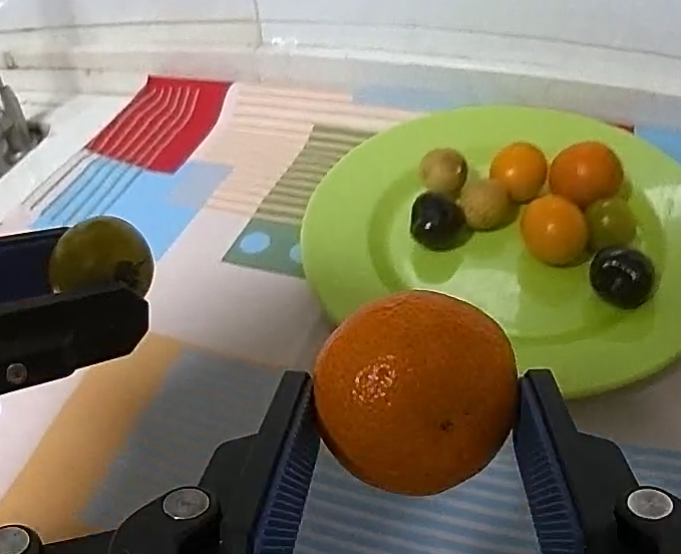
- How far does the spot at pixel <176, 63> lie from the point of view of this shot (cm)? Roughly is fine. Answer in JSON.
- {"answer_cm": 47}
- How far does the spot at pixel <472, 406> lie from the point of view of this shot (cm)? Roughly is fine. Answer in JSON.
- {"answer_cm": 11}
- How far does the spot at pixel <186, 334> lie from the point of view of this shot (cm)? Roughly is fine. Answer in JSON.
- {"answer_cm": 30}
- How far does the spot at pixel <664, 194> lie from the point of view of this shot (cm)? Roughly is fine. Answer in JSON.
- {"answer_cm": 31}
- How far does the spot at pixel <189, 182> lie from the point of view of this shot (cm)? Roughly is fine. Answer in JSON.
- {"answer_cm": 40}
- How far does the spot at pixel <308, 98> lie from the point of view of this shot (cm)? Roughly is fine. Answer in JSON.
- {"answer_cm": 42}
